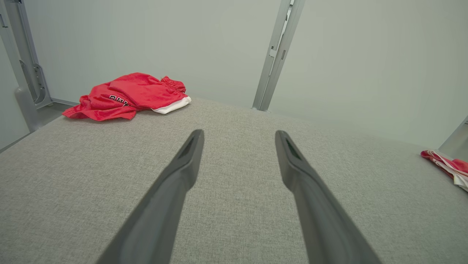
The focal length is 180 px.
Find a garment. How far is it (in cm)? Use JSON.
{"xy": [135, 92], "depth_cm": 35.2}
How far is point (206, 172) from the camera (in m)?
0.253
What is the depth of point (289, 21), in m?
0.636
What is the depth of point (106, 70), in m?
0.754
